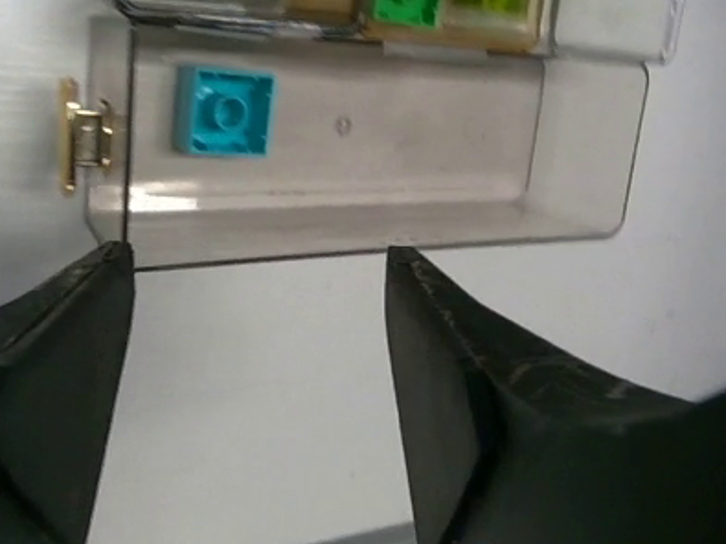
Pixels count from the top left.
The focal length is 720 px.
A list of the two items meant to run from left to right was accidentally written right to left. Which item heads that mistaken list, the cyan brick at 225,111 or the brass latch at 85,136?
the cyan brick
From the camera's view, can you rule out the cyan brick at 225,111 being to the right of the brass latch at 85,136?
no
